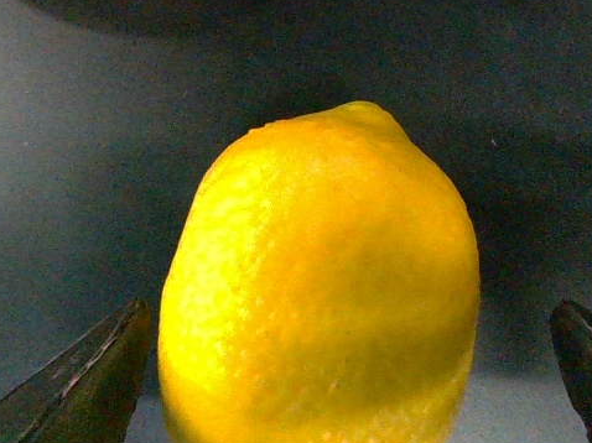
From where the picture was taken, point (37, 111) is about 5 in away.
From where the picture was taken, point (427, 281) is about 3 in away.
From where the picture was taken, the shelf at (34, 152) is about 5 in away.
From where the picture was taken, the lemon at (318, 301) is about 3 in away.
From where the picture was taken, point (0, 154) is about 5 in away.
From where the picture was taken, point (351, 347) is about 3 in away.
